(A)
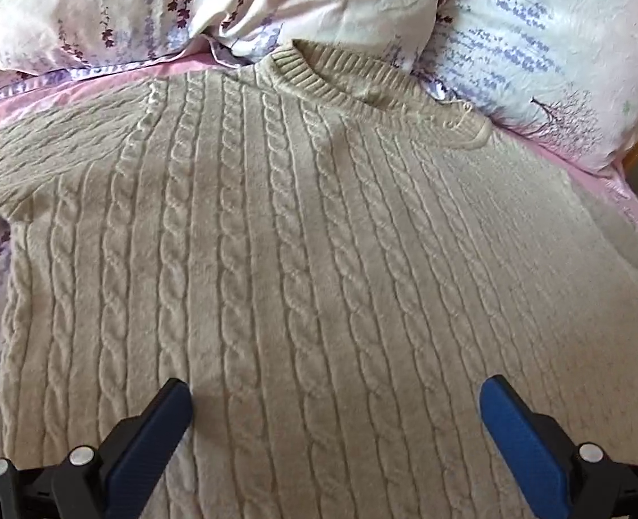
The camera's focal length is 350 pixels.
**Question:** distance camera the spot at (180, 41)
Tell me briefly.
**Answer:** Close to 23.6 cm.

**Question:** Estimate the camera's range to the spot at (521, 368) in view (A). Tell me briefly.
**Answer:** Depth: 15.5 cm.

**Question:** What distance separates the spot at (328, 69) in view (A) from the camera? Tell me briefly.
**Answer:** It's 26.8 cm away.

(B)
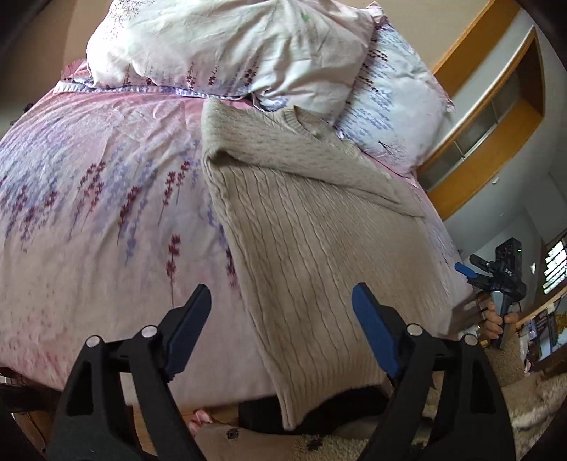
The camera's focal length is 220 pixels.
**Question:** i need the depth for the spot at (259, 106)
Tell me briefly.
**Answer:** 36.7 cm or so.

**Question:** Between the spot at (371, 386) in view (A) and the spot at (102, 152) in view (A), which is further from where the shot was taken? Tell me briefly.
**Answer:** The spot at (102, 152) in view (A) lies farther out.

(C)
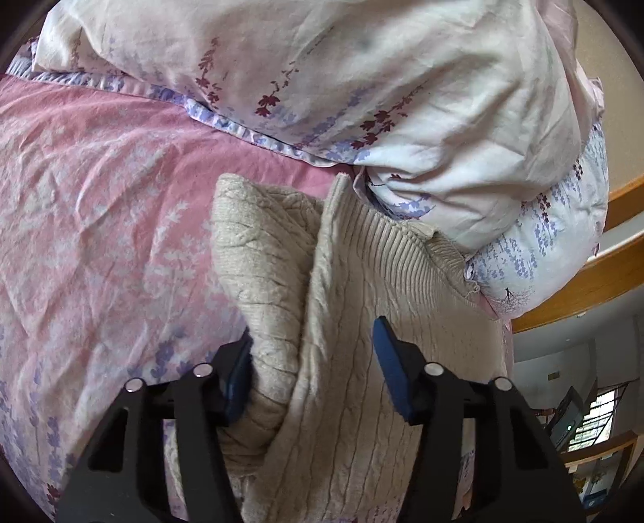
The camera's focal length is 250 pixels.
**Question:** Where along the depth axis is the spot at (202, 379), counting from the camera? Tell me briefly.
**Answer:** About 6.7 cm.

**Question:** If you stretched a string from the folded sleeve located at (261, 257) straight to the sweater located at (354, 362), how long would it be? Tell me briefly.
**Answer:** Around 7.1 cm.

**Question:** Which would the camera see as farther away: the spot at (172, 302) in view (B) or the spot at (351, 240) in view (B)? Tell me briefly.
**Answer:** Probably the spot at (351, 240) in view (B).

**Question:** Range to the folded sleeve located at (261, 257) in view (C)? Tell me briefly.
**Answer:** Around 10.0 cm.

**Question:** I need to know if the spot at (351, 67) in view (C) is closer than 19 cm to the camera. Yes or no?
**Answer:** Yes

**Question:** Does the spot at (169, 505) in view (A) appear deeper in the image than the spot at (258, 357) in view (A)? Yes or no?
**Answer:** No

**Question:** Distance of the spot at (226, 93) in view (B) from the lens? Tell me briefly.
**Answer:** About 31.7 cm.

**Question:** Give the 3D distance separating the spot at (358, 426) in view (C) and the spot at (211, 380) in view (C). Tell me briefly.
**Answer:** Just about 8.2 cm.

